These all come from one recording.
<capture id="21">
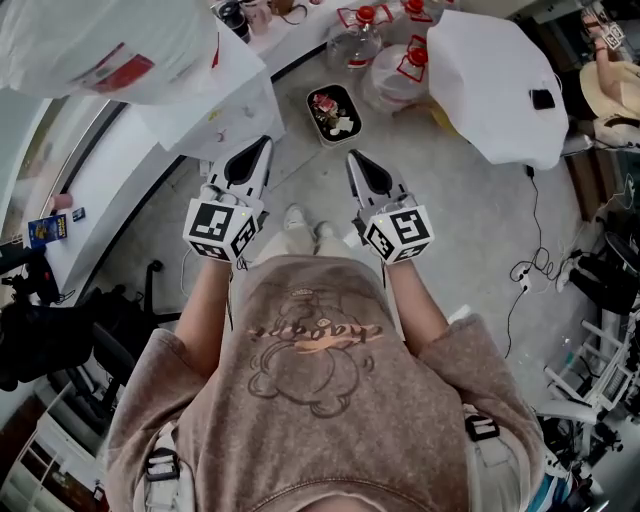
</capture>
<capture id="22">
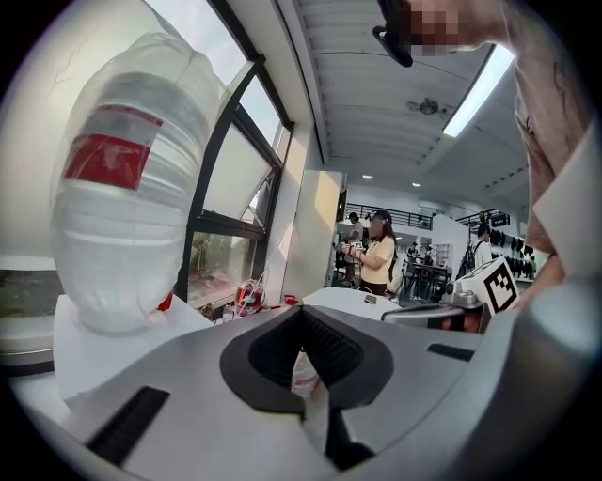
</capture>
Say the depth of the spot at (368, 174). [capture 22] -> about 2.78 m
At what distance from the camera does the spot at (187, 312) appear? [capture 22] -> about 0.24 m
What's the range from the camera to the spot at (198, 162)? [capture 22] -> about 0.21 m
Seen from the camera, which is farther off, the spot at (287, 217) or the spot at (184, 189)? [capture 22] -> the spot at (287, 217)
